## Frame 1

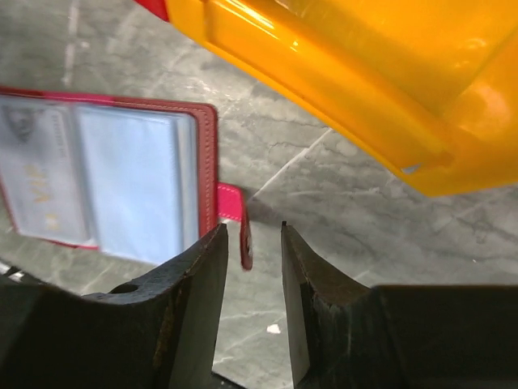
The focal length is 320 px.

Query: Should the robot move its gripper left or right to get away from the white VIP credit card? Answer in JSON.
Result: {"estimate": "right"}
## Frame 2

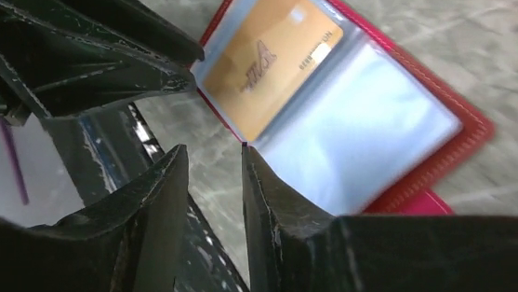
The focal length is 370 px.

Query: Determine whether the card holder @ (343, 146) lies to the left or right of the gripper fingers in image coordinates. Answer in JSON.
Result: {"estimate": "right"}
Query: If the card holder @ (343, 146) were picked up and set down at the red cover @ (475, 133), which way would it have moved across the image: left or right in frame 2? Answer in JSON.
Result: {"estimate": "right"}
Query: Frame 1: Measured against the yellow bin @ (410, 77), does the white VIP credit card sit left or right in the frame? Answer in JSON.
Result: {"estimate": "left"}
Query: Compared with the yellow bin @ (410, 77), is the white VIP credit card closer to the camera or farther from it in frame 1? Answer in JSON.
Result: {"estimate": "farther"}
